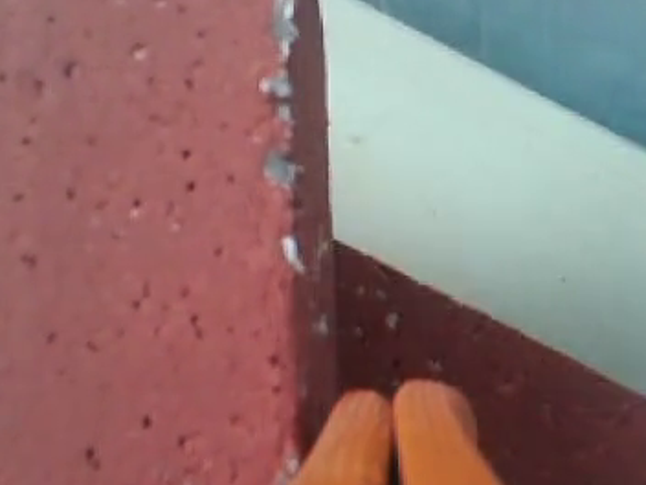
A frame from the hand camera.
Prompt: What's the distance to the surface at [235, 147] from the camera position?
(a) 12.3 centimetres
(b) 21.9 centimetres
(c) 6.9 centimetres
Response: a

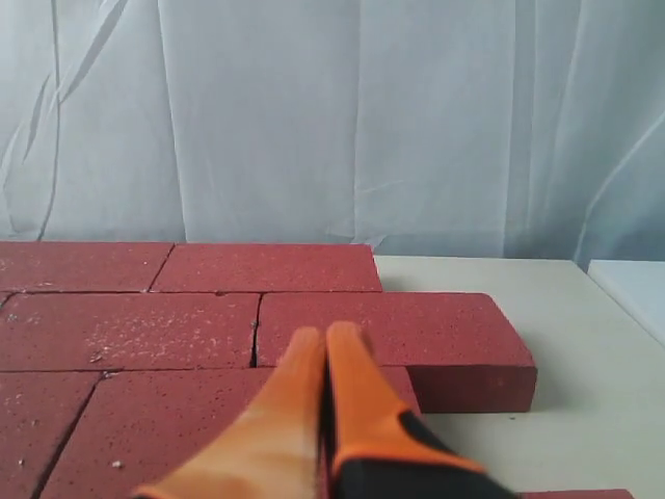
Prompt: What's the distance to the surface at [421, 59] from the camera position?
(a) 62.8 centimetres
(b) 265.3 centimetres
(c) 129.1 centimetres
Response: a

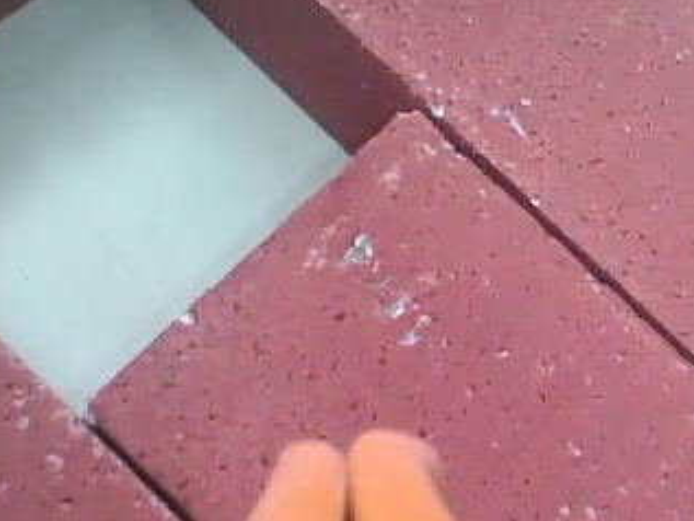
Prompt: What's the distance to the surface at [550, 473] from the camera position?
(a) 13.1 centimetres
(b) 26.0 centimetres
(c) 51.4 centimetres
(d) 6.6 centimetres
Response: b

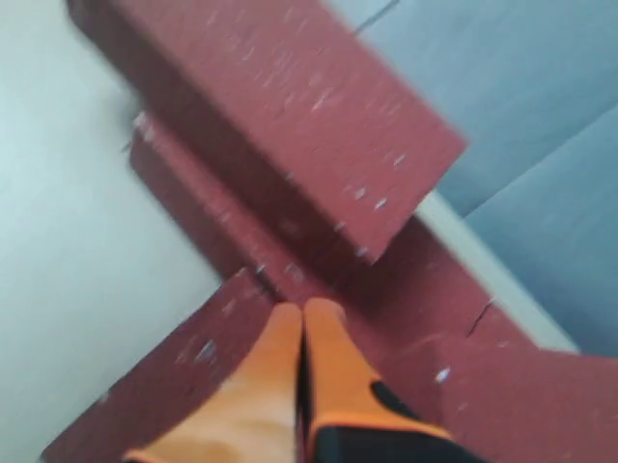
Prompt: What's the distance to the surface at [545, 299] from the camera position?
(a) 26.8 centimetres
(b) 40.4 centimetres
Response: b

